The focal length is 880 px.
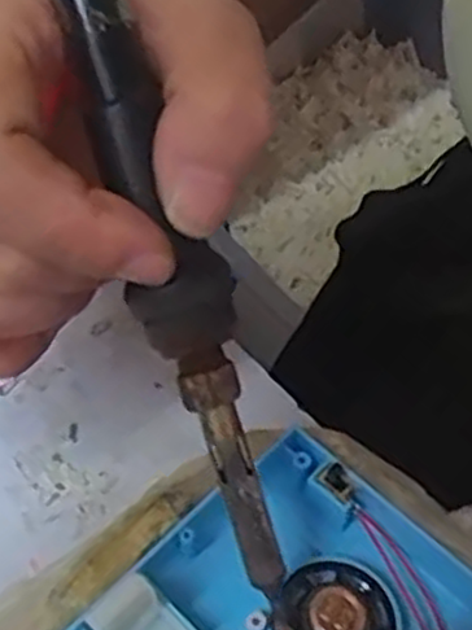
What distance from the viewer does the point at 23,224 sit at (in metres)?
0.16

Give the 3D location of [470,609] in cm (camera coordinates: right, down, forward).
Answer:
(5.5, 6.9, 21.1)

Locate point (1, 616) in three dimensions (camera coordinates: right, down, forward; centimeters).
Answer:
(-5.4, 6.9, 20.7)

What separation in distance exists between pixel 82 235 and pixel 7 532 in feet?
0.42

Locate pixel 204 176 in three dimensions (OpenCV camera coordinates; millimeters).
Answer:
(-6, -27, 172)

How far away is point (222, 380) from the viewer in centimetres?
18.6

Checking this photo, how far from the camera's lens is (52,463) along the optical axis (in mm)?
269

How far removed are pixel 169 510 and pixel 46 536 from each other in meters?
0.06

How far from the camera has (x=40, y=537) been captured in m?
0.26

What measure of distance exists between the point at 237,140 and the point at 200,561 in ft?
0.35

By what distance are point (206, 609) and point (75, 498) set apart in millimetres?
64

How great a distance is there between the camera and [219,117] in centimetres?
16.9

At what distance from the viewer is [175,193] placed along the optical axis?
173 mm

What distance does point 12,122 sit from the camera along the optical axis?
0.16 meters

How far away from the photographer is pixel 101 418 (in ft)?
0.91

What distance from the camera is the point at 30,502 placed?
26.2cm
